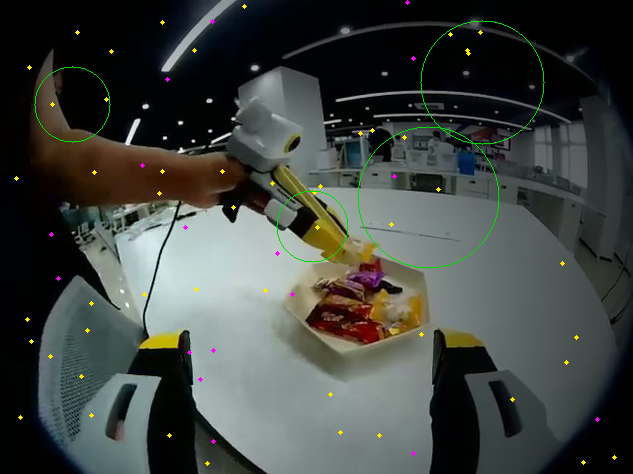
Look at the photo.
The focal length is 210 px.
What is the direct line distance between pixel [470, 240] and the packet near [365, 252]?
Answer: Roughly 41.0 cm in a straight line.
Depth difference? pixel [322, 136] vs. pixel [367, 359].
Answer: The gap is 301.3 cm.
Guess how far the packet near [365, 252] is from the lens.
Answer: The depth is 23.4 cm.
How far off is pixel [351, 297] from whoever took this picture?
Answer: I'd say 29.6 cm.
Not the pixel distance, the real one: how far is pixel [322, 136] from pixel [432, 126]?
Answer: Around 417.2 cm, point to point.
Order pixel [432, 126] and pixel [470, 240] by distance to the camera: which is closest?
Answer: Pixel [470, 240] sits closer.
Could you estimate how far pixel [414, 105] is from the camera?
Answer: The camera is 437.1 cm from pixel [414, 105].
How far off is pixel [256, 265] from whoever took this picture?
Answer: Maybe 46.3 cm.
